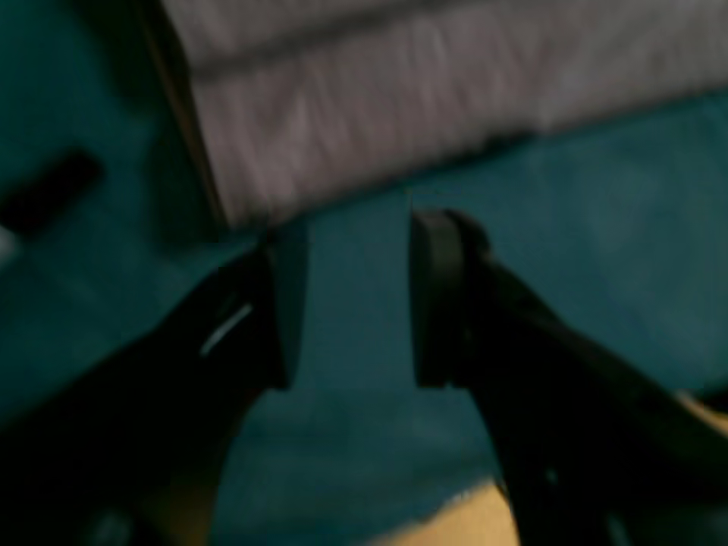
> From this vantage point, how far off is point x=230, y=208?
~17.4 centimetres
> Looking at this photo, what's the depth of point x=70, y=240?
~16.7 centimetres
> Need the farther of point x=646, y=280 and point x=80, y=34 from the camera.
Point x=646, y=280
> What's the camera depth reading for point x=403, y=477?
~18.5 centimetres
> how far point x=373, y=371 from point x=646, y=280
~14.2 centimetres
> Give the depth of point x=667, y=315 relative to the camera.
~20.1 centimetres
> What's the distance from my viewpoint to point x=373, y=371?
~18.2 centimetres
